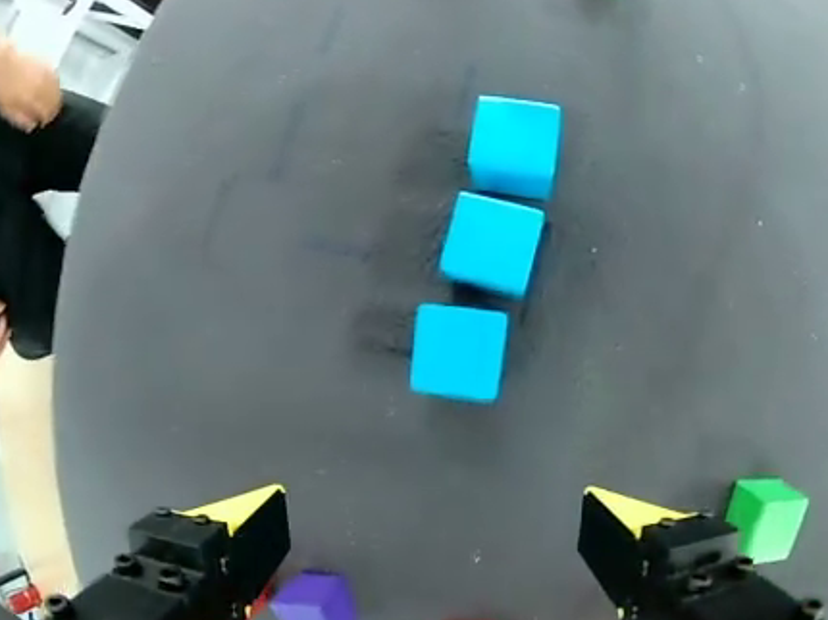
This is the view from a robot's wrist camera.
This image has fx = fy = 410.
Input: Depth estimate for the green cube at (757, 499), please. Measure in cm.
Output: 12.2
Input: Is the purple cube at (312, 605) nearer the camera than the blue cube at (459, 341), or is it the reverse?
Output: blue cube
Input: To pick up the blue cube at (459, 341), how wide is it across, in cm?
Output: 3.1
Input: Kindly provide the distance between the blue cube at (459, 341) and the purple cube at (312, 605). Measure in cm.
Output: 14.3
